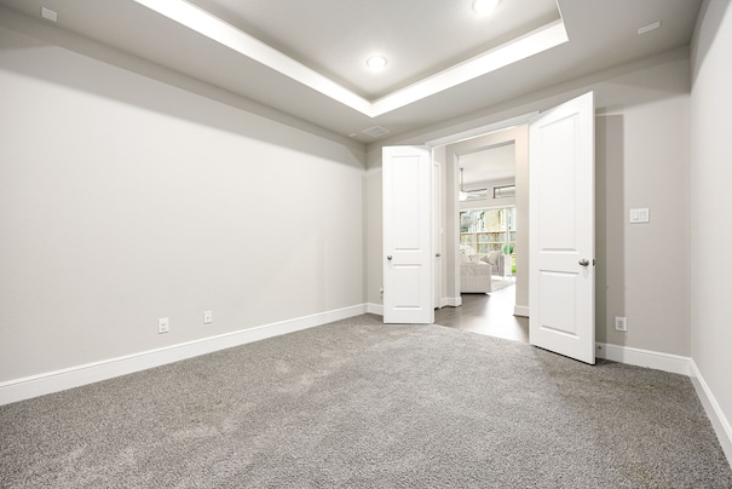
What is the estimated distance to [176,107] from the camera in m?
2.95

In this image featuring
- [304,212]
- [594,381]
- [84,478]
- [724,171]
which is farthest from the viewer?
[304,212]

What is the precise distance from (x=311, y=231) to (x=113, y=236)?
6.90ft

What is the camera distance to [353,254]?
477 centimetres

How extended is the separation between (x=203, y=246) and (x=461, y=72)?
10.1ft

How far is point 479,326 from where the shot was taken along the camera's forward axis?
414 cm

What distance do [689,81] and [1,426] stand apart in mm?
5285

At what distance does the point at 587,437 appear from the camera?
5.61 ft

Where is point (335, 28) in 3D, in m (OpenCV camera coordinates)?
(-0.26, -1.84, 2.74)

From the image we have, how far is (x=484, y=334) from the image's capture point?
12.2 ft

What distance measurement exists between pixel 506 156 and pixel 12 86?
8.45 metres

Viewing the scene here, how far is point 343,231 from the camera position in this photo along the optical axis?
461 centimetres

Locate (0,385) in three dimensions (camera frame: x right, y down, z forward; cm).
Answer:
(-242, 93, 206)

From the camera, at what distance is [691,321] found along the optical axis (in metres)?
2.54

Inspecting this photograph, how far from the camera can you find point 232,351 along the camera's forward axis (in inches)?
124

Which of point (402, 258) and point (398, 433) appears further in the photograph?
point (402, 258)

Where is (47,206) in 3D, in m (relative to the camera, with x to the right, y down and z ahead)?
(-2.29, -0.27, 2.26)

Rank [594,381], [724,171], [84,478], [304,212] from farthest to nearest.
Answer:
[304,212], [594,381], [724,171], [84,478]

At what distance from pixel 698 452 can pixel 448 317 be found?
3.10m

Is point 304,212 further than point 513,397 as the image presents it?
Yes

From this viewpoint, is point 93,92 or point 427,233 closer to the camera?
point 93,92

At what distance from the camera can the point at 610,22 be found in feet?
7.82

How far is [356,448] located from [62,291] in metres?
2.40
